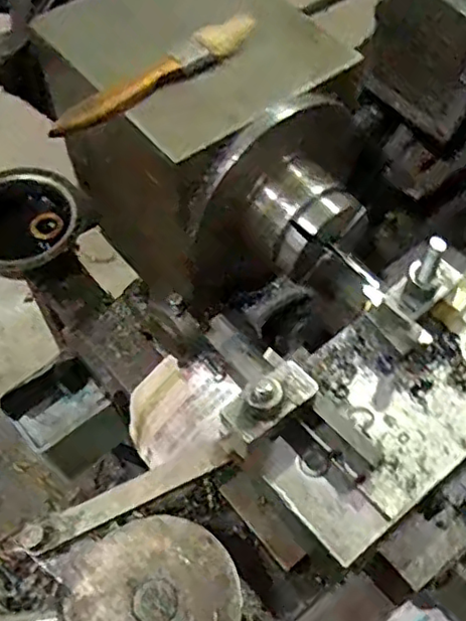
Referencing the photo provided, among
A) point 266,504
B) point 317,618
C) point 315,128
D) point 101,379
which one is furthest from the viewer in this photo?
point 101,379

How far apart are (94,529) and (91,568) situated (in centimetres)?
2.2

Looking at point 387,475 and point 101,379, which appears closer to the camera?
point 387,475

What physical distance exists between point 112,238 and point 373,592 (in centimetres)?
36.4

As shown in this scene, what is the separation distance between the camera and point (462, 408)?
0.400 m

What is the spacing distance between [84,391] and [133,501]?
0.314 meters

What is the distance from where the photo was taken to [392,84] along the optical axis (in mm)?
623

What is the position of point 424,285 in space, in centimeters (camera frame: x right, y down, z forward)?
(11.6, -1.5, 39.0)

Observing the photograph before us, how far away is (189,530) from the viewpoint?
38.4 cm

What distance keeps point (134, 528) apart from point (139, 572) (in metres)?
0.026

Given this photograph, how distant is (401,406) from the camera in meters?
0.401

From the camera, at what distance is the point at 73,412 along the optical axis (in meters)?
0.683

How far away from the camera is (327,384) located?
16.07 inches

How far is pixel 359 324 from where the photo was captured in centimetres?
42.9

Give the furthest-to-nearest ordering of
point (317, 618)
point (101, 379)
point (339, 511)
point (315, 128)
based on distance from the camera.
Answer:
point (101, 379)
point (315, 128)
point (317, 618)
point (339, 511)

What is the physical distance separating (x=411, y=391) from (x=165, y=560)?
18.5 cm

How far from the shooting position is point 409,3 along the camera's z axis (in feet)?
1.929

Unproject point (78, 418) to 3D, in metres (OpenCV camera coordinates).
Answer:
(-0.164, 0.115, 0.679)

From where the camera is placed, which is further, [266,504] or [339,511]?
[266,504]

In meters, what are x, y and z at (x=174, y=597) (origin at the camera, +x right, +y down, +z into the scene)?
(-0.034, 0.167, 0.364)

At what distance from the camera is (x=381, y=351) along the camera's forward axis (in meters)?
0.420

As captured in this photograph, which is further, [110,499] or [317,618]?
[317,618]

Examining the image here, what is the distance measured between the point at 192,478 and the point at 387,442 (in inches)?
4.86
